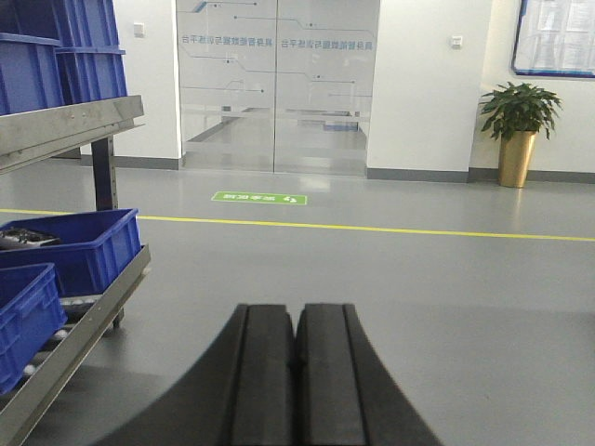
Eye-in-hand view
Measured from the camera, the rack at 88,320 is 1.12 m away.
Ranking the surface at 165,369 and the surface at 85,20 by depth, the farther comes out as the surface at 165,369.
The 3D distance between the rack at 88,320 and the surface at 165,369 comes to 0.54 m.
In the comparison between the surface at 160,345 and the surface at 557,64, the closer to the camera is the surface at 160,345.
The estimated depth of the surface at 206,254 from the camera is 2.53 m.
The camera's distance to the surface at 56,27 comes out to 1.16 m.
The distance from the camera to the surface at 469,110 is 4.19 m.
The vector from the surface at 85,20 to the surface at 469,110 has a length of 3.71 m.
